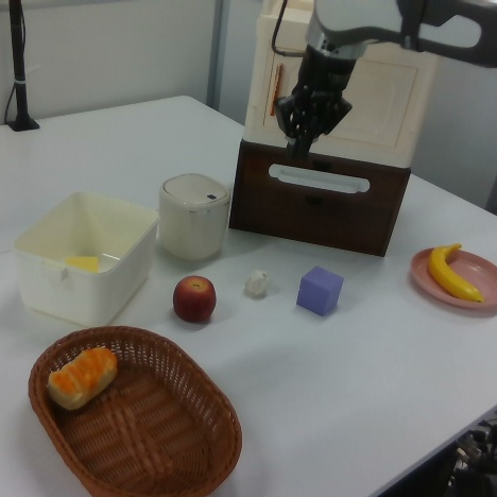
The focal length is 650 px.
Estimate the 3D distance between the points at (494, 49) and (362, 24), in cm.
15.1
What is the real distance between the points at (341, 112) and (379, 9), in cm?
29.7
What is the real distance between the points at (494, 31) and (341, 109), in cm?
37.4
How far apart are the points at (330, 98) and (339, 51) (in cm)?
9.9
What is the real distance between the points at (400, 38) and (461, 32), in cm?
6.9
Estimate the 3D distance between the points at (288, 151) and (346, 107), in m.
0.110
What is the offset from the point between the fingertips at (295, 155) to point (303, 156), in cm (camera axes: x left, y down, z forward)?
-1.2, 0.2, -0.2
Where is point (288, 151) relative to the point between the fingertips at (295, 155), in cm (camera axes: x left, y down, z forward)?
1.5, -0.3, -2.1
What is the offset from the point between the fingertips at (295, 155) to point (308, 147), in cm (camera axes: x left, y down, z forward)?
-1.8, -1.1, -1.6
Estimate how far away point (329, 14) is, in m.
0.749
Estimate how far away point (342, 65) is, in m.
0.909
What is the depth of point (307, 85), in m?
0.934
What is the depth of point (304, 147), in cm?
103.3
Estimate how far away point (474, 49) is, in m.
0.649
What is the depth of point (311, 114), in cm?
97.1
